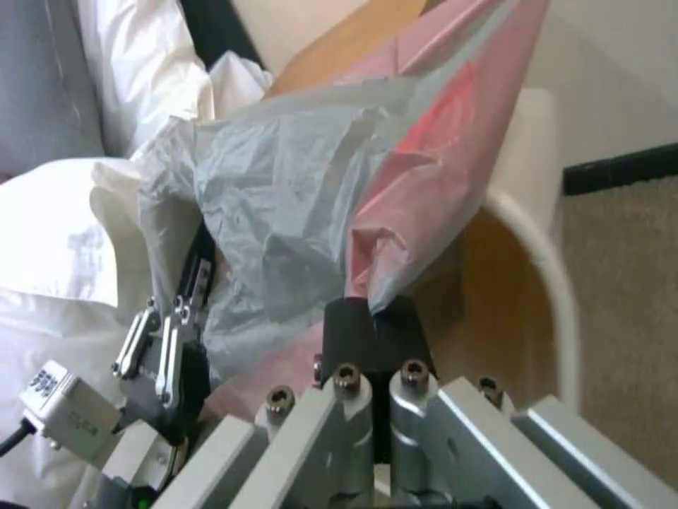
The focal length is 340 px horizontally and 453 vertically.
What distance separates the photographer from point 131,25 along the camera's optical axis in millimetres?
663

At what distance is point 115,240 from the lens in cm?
40.7

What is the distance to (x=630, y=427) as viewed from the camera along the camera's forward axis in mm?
482

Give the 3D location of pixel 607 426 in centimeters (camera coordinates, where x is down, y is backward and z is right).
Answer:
(18.8, -49.5, 39.3)

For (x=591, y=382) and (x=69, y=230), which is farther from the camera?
(x=591, y=382)

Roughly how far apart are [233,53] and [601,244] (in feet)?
2.74

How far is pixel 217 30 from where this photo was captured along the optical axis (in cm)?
80.8

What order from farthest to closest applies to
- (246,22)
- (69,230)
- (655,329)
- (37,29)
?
(246,22) > (37,29) > (655,329) > (69,230)

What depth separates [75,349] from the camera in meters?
0.47

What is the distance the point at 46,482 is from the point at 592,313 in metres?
0.83

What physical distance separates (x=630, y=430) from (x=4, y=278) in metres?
0.85

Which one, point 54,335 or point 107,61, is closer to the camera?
point 54,335

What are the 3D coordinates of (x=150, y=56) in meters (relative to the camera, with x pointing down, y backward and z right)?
(-0.297, -0.675, -0.376)

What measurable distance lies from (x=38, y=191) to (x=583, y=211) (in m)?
0.92

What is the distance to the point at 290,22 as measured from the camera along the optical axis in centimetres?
76.9

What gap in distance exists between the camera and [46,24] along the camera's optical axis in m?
0.62

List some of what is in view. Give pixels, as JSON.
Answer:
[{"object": "grey block", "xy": [62, 414]}]

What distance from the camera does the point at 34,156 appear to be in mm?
618
